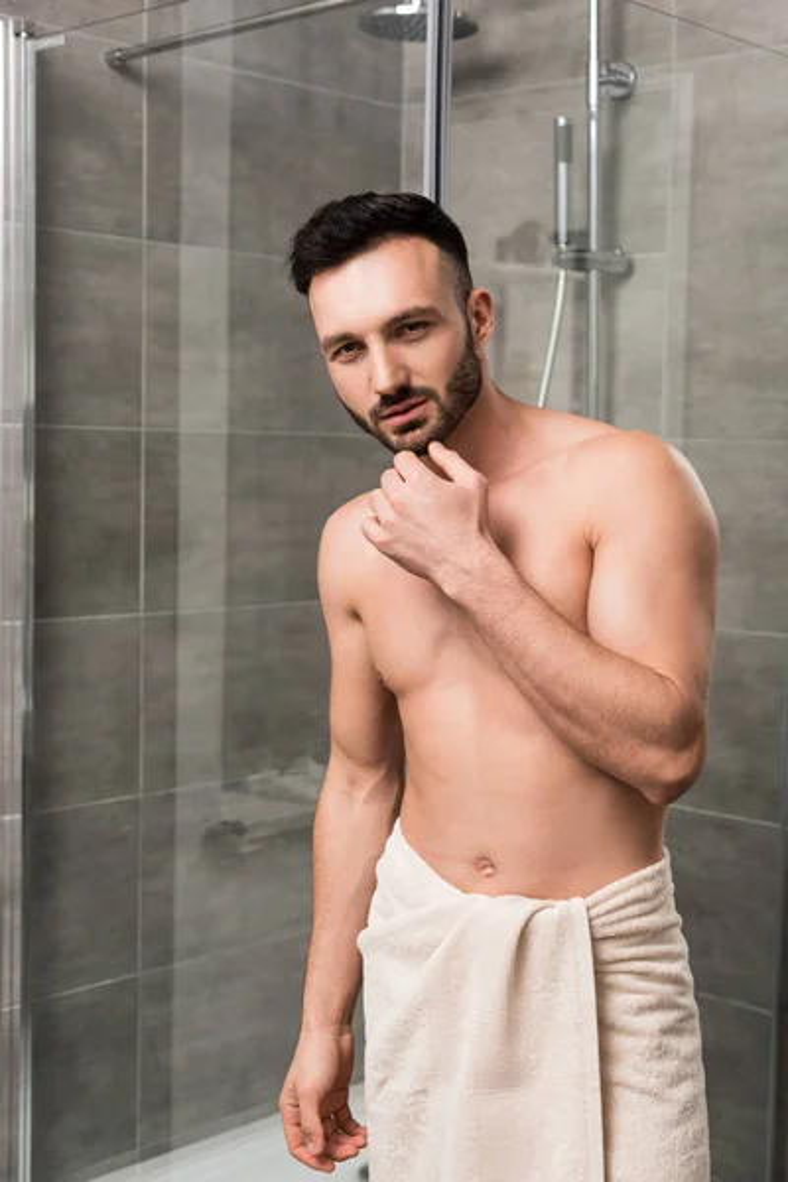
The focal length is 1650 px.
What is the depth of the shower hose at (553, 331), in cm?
198.7
